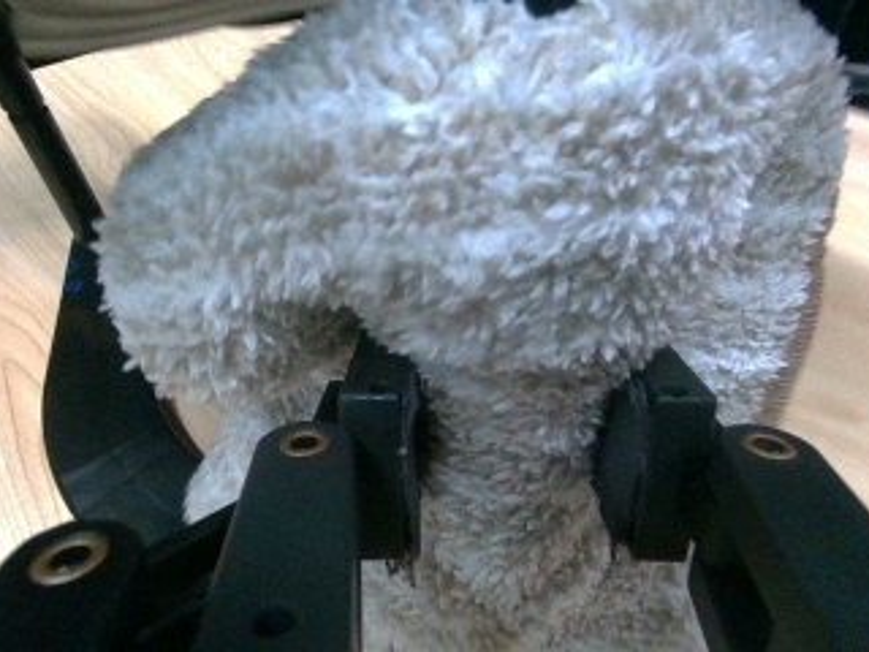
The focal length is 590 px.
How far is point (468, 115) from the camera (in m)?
0.077
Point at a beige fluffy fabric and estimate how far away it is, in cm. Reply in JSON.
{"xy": [479, 205], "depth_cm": 7.8}
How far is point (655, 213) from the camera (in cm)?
7.9
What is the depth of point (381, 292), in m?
0.084
